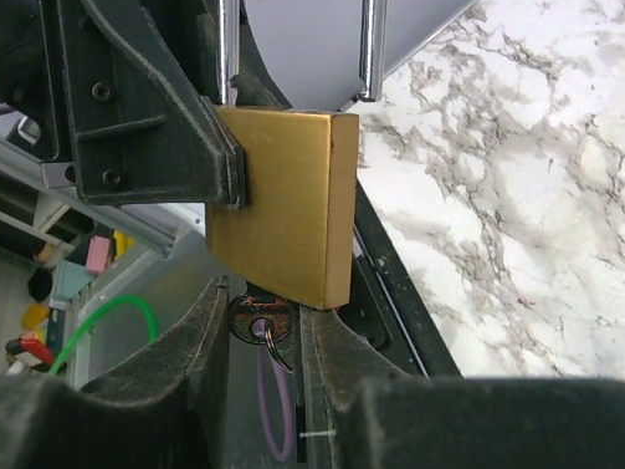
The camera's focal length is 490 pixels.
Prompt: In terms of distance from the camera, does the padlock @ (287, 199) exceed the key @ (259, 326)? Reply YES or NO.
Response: NO

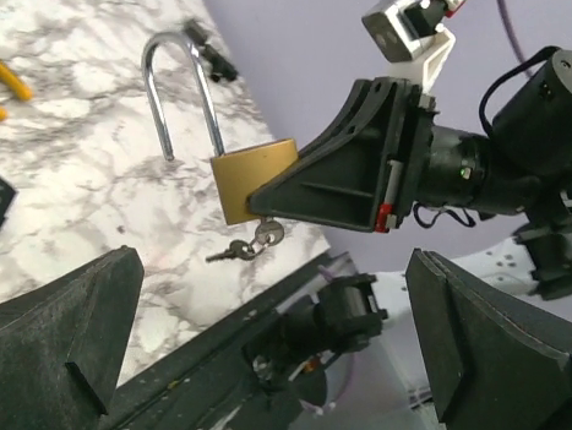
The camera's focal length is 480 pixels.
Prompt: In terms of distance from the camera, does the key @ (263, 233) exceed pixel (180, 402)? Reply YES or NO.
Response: NO

